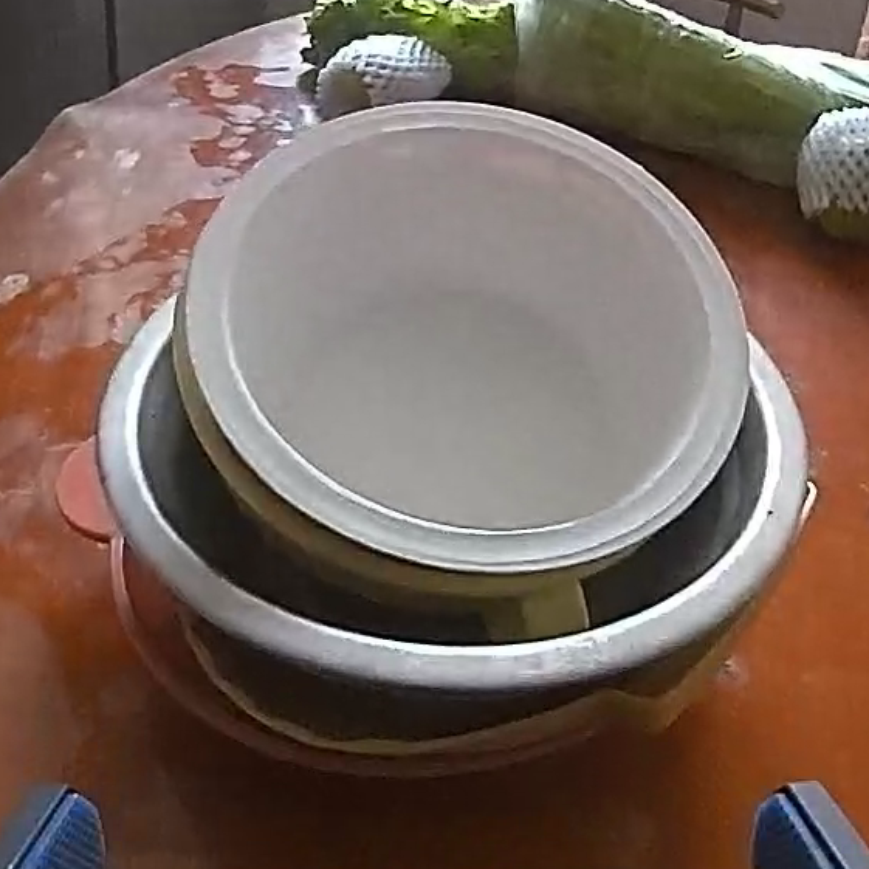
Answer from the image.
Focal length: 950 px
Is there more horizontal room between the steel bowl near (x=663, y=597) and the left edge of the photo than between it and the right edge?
Yes
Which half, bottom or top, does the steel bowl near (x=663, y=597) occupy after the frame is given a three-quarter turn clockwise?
Top
